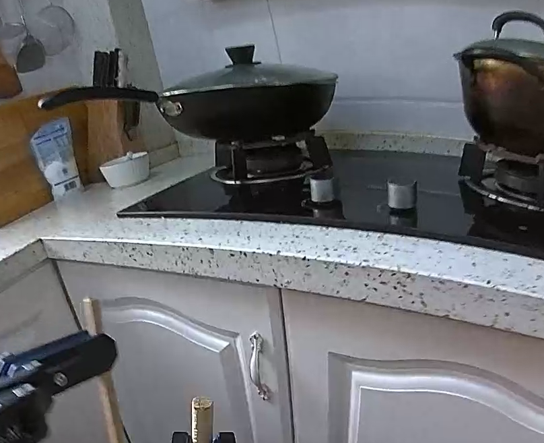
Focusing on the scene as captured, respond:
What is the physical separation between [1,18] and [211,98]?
0.663 metres

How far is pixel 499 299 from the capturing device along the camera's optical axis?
0.318m

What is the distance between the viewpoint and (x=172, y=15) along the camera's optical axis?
3.302 ft

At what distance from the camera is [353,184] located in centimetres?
59.5

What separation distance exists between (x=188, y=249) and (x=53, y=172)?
58.6cm

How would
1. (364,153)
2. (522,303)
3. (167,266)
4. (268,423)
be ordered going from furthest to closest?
1. (364,153)
2. (268,423)
3. (167,266)
4. (522,303)

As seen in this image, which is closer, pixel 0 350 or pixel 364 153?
pixel 0 350

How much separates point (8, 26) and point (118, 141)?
0.420m

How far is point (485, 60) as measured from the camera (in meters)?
0.447

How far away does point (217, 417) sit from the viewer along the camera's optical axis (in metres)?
0.612

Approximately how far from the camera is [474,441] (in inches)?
15.50

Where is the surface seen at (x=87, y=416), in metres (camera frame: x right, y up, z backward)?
(-0.381, -0.395, -0.731)

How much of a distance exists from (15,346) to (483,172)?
32.56 inches

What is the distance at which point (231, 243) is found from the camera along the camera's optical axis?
1.501ft

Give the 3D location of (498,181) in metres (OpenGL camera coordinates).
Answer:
(0.339, 0.081, -0.559)

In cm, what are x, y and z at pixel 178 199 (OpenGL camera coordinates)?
(-14.3, 3.7, -64.0)

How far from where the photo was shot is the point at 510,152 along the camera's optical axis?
50.1 cm

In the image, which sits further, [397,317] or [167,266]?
[167,266]

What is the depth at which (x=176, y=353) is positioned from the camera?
598mm

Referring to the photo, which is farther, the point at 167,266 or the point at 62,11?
the point at 62,11

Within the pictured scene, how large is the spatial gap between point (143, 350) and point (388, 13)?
83.3cm

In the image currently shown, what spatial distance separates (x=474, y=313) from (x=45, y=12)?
1.118 metres

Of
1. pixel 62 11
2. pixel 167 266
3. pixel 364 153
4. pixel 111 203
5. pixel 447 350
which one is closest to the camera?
pixel 447 350
